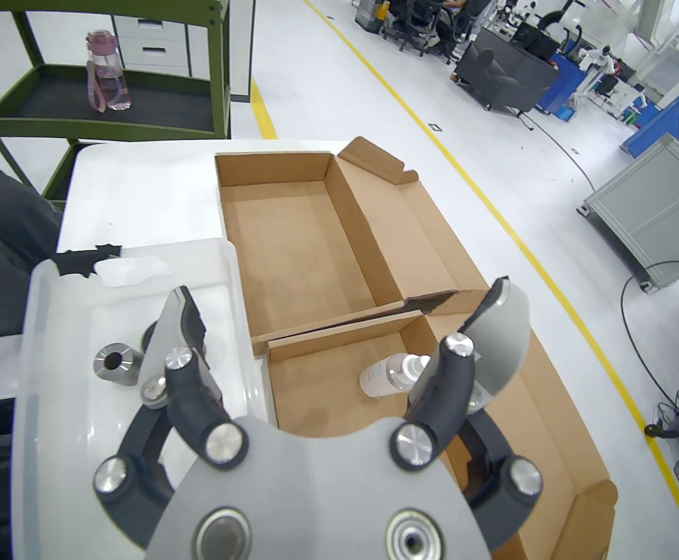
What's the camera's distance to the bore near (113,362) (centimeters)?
26.1 centimeters.

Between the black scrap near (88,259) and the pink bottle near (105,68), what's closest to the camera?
The black scrap.

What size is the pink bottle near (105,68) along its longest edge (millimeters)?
221 millimeters.

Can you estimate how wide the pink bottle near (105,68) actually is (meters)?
0.106 meters.

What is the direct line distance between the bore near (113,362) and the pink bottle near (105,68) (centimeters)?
95.1 centimeters.

